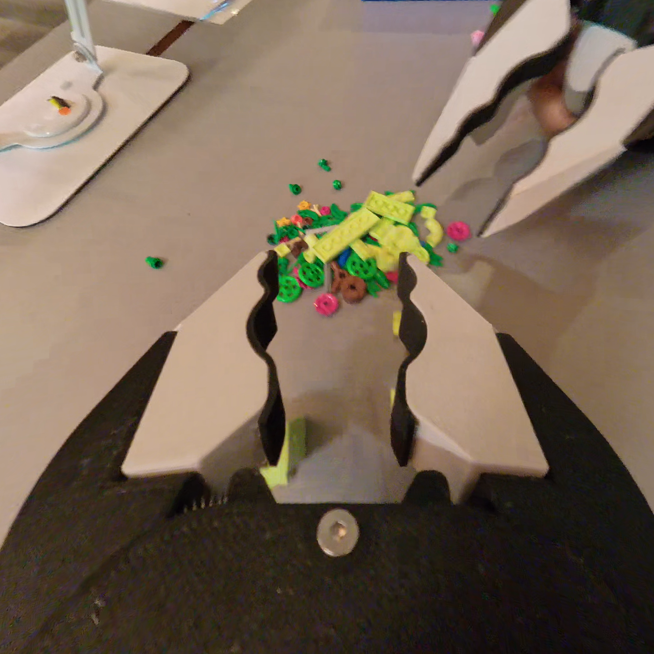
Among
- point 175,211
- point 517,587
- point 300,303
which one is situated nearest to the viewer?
point 517,587

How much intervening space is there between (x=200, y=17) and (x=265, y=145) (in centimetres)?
24.2

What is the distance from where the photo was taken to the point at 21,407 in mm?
230

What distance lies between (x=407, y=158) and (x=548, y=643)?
0.280 metres

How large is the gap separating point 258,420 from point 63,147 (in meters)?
0.378

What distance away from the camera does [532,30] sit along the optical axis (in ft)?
0.472

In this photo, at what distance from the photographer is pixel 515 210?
6.08 inches

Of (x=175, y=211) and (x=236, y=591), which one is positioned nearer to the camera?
(x=236, y=591)

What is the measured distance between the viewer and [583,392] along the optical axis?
0.611 ft

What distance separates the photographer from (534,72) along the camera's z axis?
153 mm

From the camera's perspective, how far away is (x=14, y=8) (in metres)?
2.025

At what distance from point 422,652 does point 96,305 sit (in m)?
0.272

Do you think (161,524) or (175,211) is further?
(175,211)

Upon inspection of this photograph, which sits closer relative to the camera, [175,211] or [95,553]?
[95,553]

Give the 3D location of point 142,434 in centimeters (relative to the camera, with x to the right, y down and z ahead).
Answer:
(-3.5, 2.0, 7.2)

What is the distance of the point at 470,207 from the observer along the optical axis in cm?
23.8

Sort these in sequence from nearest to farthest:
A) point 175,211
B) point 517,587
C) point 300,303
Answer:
point 517,587 < point 300,303 < point 175,211

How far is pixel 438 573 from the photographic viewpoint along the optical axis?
49 millimetres

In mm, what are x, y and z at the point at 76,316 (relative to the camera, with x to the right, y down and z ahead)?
(-169, -10, 250)

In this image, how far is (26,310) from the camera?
0.258 metres

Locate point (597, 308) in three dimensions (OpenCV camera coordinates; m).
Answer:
(0.161, -0.012, 0.200)

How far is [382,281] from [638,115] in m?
0.141
